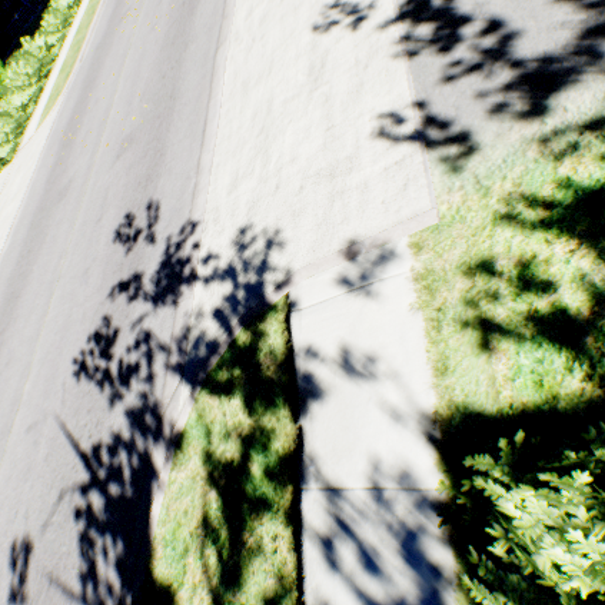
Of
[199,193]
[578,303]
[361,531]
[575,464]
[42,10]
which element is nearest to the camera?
[575,464]

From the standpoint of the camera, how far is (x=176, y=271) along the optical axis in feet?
21.5

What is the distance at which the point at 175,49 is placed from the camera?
10.1 meters

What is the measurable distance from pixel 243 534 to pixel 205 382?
160cm

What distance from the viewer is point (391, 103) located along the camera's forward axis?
512 centimetres

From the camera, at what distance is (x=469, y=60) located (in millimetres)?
4676

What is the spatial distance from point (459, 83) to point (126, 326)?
5.51 meters

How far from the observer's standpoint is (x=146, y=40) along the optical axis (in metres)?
11.8

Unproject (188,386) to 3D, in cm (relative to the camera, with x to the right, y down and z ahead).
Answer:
(-140, 98, 551)

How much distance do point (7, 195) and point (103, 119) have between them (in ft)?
20.8

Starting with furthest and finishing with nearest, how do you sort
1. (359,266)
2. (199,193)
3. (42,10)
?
(42,10)
(199,193)
(359,266)

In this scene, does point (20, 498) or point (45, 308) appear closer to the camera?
point (20, 498)

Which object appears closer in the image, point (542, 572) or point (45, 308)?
point (542, 572)

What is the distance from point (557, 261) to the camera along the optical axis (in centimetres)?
357

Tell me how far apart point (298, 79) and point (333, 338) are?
4.09 metres

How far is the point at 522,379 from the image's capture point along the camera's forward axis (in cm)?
345

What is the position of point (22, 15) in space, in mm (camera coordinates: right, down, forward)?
(-26236, -26948, 37392)

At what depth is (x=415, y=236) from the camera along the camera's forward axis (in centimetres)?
425

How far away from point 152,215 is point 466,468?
6.28 meters

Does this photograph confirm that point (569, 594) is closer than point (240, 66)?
Yes

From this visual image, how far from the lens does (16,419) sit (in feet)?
26.4

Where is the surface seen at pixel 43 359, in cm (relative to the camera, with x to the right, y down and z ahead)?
(-488, 104, 828)

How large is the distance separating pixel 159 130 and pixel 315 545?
8046 mm
